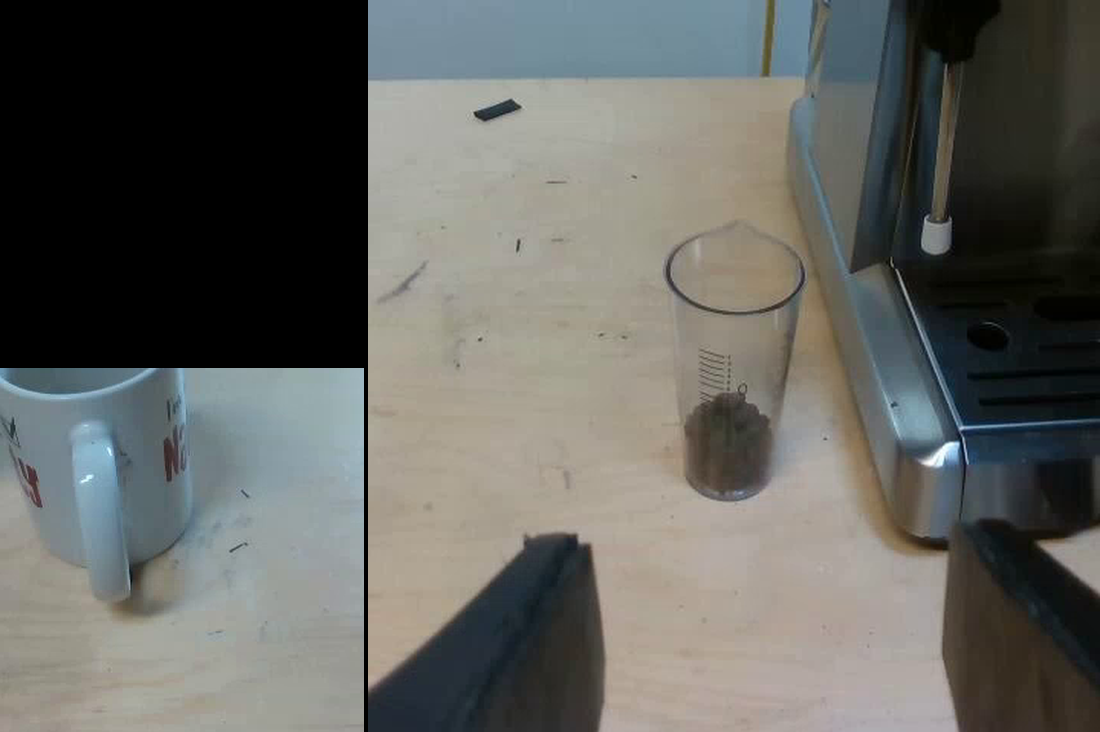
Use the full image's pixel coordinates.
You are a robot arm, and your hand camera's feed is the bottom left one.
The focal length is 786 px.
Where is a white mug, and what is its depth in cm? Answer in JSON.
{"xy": [98, 445], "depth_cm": 29.6}
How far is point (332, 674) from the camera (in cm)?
32.3
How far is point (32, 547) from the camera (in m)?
0.383
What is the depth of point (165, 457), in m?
0.332
